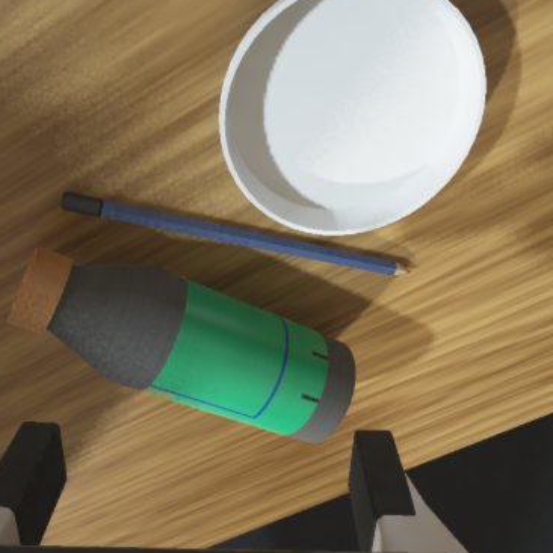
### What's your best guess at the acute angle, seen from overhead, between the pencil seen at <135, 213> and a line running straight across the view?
18°

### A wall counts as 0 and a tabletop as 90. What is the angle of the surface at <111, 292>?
22°

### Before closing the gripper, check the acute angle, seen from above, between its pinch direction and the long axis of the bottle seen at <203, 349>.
30°

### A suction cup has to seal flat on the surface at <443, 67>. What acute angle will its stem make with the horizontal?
90°

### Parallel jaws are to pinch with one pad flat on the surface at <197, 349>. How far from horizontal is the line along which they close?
53°

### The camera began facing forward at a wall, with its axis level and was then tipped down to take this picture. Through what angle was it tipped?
52°

